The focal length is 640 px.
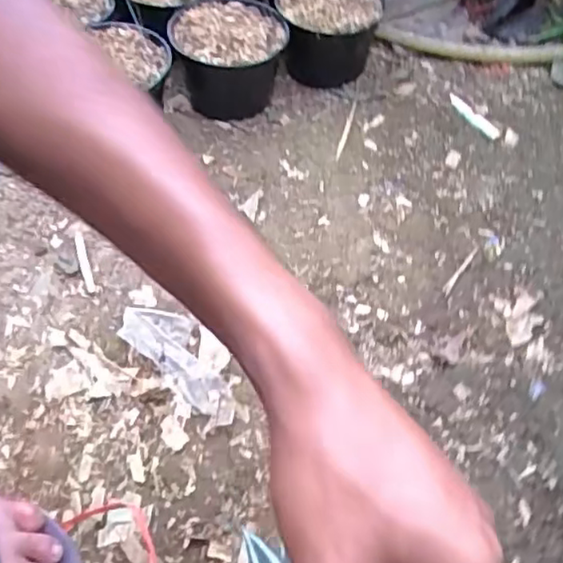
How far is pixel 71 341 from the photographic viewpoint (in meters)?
0.652

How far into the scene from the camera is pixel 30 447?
0.603 meters

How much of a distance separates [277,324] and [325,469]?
53mm

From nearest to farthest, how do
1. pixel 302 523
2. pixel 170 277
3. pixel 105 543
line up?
pixel 302 523 < pixel 170 277 < pixel 105 543

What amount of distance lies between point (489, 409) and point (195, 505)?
0.956 feet

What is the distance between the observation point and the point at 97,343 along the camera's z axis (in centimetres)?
65.5

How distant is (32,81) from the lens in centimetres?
26.1

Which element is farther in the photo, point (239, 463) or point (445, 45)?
point (445, 45)

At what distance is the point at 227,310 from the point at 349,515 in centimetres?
8.4

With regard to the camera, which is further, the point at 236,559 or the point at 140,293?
the point at 140,293

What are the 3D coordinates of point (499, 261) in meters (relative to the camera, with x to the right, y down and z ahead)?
(0.250, -0.024, 0.728)

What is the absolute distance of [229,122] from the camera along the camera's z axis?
2.670ft

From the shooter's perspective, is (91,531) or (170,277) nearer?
(170,277)

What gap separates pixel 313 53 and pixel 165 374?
454 mm

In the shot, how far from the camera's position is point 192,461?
1.963 feet

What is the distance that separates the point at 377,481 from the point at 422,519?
0.065ft

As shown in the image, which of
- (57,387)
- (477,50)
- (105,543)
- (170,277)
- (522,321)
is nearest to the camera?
(170,277)

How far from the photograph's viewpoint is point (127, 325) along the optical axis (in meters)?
0.651

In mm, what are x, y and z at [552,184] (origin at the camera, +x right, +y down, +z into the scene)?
(340, -123, 786)

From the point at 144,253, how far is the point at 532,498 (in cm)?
47.0

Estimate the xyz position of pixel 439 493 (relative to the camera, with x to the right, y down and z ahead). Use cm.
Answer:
(5.6, 7.5, 23.7)

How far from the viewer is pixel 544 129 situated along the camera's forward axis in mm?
839

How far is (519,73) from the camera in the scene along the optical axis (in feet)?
2.907
